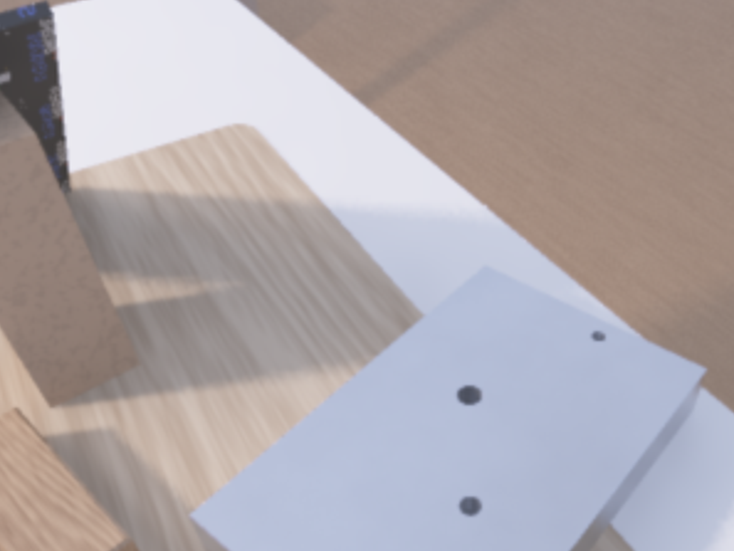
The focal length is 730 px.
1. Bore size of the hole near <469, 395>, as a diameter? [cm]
about 1 cm
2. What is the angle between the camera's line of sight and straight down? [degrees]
about 51°
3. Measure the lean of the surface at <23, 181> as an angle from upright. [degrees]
about 0°
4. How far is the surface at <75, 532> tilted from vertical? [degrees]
about 90°
